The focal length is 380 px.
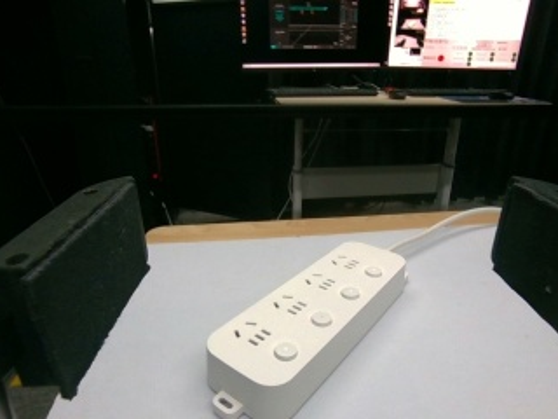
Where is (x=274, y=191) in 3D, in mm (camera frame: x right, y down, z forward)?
(-22, -101, 2094)

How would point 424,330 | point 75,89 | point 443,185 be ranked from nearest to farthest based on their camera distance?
1. point 424,330
2. point 75,89
3. point 443,185

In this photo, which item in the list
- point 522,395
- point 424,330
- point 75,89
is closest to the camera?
point 522,395

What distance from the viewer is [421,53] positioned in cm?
165.2

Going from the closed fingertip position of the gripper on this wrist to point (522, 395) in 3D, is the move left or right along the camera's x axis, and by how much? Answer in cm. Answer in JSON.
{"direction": "right", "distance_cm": 14.7}

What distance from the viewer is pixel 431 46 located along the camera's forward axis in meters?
1.644

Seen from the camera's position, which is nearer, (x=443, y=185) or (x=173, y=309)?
(x=173, y=309)

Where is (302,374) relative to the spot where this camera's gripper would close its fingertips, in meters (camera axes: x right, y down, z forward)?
(0.001, 0.094, 0.116)

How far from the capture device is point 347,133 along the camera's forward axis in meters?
2.194

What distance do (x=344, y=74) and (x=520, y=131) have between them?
5.060 ft

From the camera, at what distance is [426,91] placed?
1648mm

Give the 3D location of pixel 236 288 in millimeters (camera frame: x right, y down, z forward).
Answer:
(-40, 75, 361)

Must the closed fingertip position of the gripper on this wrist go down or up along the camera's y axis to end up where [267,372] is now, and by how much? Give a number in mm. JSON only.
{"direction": "down", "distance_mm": 90}

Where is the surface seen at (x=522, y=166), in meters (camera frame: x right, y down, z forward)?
(1.729, -0.303, 2.617)

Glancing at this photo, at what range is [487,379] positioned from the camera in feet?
0.840

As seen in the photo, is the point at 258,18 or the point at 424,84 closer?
the point at 258,18

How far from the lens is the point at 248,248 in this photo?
43.6 cm

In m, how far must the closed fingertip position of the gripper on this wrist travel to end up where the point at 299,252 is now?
0.322

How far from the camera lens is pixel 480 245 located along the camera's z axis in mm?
447

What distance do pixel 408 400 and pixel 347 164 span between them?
82.04 inches

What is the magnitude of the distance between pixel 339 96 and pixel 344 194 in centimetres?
56.3

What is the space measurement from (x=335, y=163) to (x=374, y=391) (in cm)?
206.8

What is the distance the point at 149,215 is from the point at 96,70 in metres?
0.547

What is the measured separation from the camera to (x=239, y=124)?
2.029m

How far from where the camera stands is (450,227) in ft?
1.622

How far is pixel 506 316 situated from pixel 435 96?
144.9 centimetres

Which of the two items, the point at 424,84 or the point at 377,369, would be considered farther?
the point at 424,84
